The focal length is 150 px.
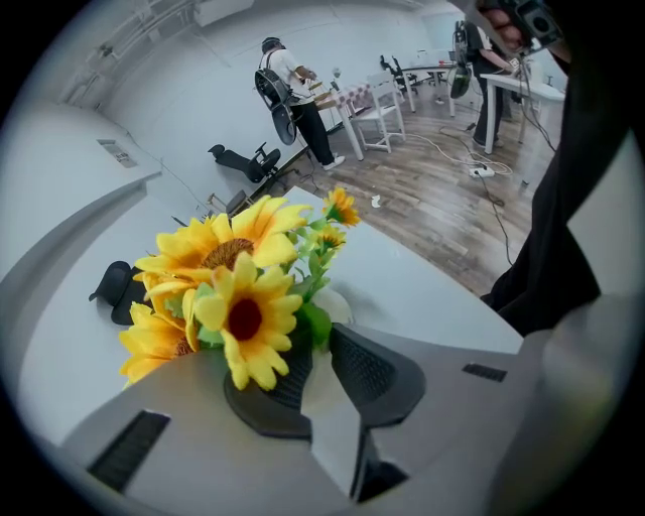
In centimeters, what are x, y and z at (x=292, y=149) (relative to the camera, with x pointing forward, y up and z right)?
(230.6, 180.7, -48.2)

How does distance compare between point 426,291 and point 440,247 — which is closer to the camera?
point 426,291

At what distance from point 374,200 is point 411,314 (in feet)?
4.301

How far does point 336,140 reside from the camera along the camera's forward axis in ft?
7.375

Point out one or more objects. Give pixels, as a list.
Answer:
- flowers (227, 291)

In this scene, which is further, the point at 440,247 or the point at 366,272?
the point at 440,247

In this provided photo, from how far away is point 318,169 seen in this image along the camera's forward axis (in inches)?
76.25

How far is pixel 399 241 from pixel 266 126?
2502 mm

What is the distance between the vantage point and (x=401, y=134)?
147.9 cm

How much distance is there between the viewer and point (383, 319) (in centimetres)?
13.8

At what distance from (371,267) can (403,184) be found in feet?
4.521

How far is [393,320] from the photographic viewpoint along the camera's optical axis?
0.435 feet

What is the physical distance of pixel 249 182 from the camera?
2.227 metres

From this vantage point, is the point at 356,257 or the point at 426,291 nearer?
the point at 426,291

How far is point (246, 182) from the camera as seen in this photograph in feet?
7.219

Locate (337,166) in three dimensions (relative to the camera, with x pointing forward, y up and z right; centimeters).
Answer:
(179.0, 112.2, 21.0)

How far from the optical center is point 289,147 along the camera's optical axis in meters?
2.262

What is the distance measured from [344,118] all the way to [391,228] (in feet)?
4.073
